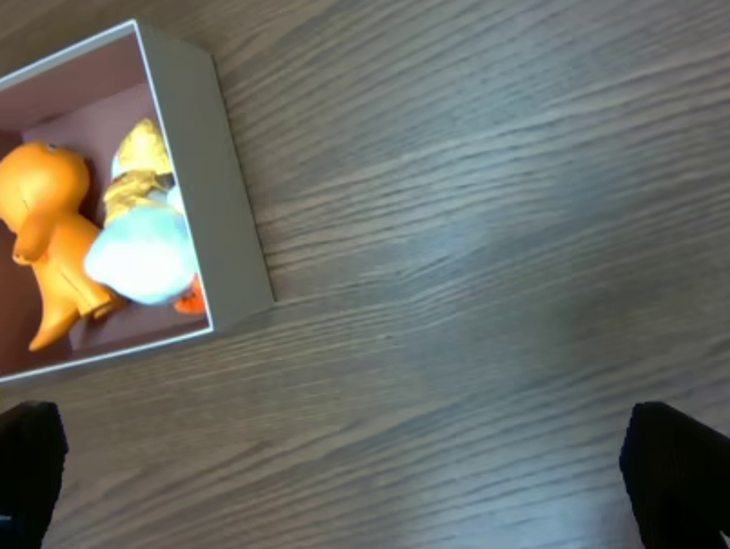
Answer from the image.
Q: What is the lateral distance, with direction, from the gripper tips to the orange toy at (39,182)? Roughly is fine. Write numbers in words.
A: Left: eight inches
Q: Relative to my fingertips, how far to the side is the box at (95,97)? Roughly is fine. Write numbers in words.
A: Left: seven inches
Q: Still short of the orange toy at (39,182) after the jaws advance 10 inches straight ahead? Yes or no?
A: Yes
